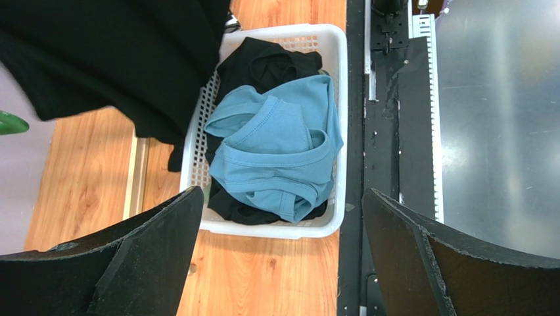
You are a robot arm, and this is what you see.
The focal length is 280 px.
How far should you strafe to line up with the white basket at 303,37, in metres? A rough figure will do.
0.03m right.
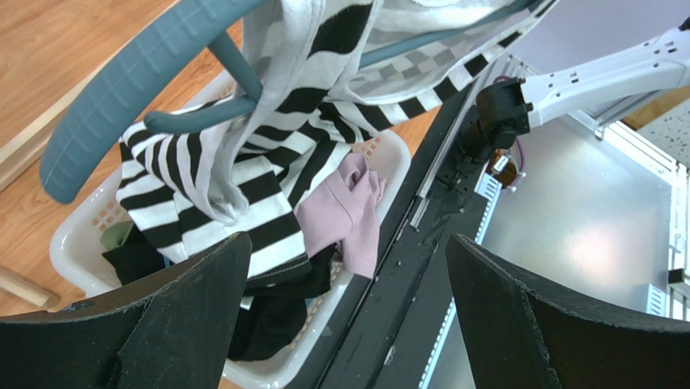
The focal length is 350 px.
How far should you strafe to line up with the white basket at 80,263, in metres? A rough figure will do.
0.25m left.
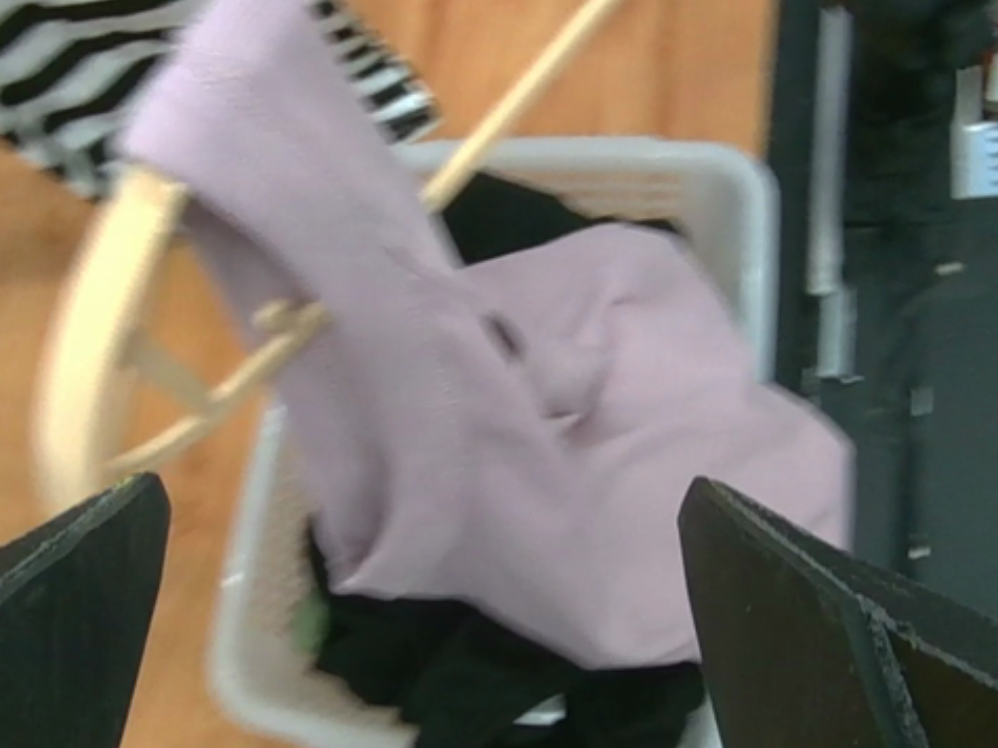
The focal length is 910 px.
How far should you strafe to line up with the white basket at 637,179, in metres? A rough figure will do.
0.12m right.
